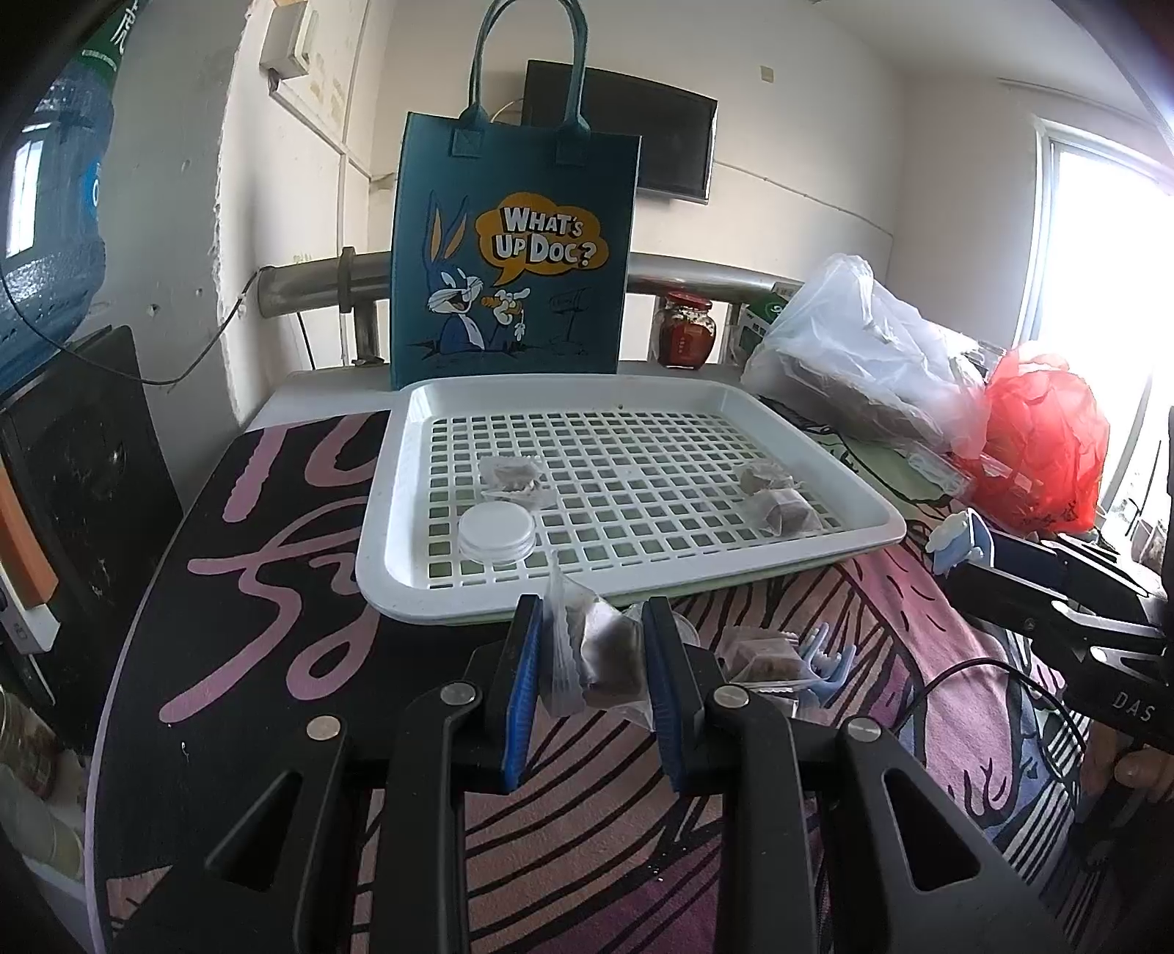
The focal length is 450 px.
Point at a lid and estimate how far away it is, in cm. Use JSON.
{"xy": [495, 531], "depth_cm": 21.7}
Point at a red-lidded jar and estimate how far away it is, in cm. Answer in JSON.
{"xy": [682, 326], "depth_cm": 55.6}
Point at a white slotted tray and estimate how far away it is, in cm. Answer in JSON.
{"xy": [642, 459], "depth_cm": 32.4}
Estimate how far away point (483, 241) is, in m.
0.402
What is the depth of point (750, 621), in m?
0.213
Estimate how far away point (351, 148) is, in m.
0.722
